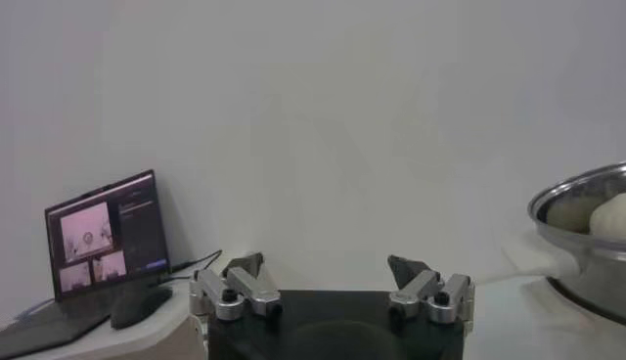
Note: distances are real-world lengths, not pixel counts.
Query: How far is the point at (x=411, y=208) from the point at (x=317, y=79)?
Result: 33.5cm
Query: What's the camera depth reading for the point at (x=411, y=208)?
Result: 67.0cm
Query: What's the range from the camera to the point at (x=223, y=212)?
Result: 75.8cm
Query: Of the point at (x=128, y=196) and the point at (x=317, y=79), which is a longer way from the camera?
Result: The point at (x=128, y=196)
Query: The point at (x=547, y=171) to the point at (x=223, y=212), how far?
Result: 68.3cm
